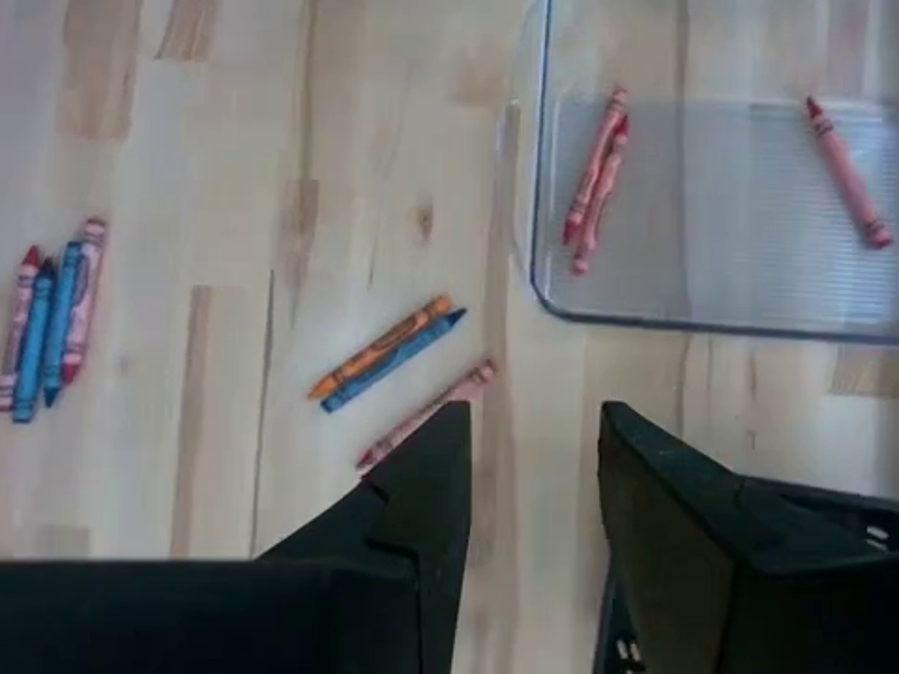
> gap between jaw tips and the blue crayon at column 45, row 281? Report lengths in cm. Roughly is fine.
34 cm.
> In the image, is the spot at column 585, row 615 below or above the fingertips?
The spot at column 585, row 615 appears below the fingertips in the image.
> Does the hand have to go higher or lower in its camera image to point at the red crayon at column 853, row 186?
Camera frame says up.
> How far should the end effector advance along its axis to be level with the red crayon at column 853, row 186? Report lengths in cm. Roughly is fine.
Close to 25 cm.
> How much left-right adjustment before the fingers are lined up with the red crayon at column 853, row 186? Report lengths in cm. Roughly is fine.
Should be 19 cm to the right.
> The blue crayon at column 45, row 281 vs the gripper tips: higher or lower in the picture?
In the picture, the blue crayon at column 45, row 281 appears higher than the gripper tips.
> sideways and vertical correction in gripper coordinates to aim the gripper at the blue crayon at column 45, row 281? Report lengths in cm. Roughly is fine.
Move the gripper 25 cm to the left and 3 cm down.
